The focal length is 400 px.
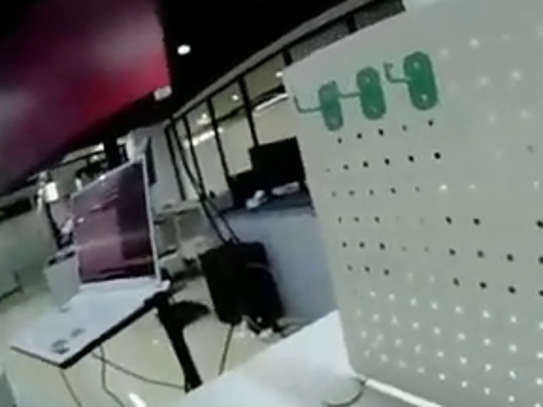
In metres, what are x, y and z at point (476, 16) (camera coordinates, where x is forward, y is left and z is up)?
(0.224, -0.129, 0.135)

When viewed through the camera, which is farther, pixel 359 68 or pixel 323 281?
pixel 323 281

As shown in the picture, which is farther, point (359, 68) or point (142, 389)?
point (142, 389)

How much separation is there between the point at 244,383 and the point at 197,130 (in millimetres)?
5707

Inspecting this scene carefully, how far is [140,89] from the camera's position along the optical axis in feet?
1.91

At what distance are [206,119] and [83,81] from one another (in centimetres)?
531.9

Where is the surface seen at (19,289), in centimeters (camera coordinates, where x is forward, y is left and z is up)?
(531.8, 402.8, -109.9)

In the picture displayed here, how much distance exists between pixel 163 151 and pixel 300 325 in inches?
162.23

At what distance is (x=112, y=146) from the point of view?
0.77m

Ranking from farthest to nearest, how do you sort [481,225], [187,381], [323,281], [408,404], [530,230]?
[323,281]
[187,381]
[408,404]
[481,225]
[530,230]

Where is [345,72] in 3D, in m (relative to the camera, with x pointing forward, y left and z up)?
(0.338, -0.062, 0.119)

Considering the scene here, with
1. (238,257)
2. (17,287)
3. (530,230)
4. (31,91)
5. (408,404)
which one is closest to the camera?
(530,230)

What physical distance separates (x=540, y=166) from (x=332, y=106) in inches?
7.73

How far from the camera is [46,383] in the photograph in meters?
2.68

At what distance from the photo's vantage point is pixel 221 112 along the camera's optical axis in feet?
18.48

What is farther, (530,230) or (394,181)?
(394,181)

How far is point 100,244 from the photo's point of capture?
0.82m

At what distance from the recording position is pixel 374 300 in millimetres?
383

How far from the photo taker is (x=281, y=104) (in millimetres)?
4856

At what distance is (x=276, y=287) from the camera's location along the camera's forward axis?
2608 millimetres

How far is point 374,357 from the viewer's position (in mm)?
406

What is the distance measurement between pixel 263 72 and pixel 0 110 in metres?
4.51

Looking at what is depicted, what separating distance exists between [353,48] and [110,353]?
11.038 feet
